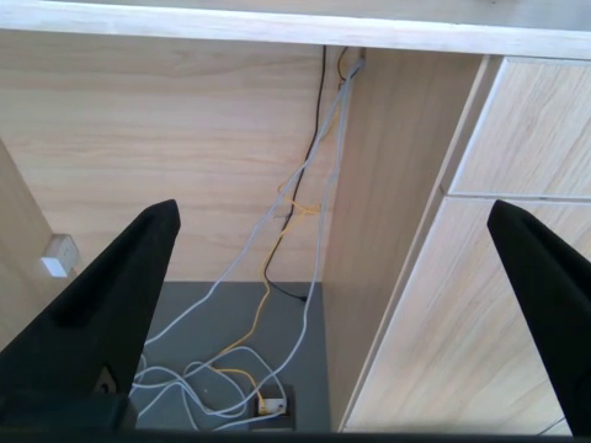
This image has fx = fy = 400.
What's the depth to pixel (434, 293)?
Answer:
465 millimetres
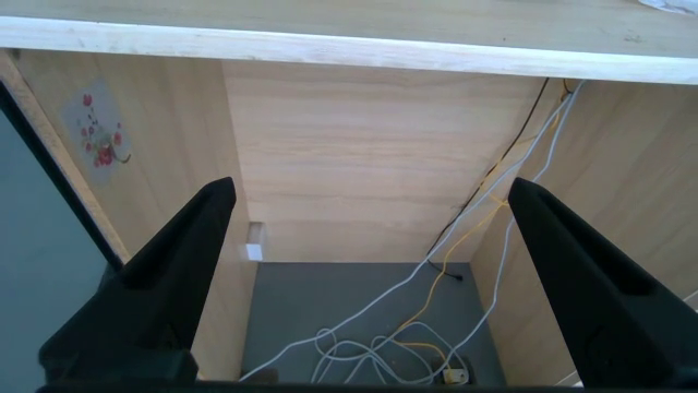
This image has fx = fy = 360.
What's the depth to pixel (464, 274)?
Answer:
1170 millimetres
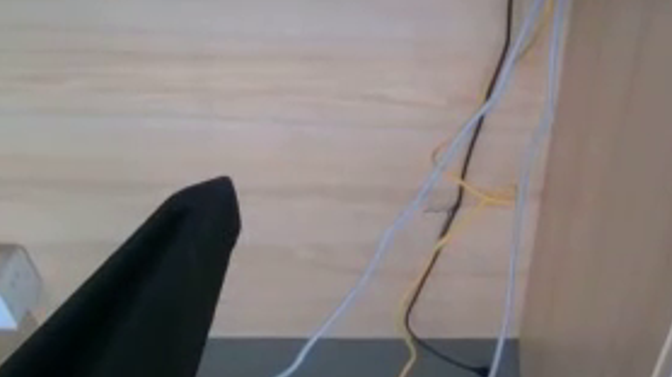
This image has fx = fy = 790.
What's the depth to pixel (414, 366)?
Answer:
1148 millimetres
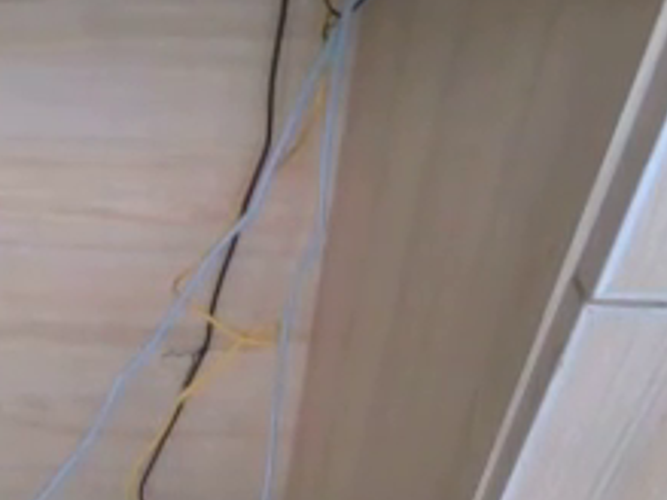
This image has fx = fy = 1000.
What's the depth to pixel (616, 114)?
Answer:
360 millimetres
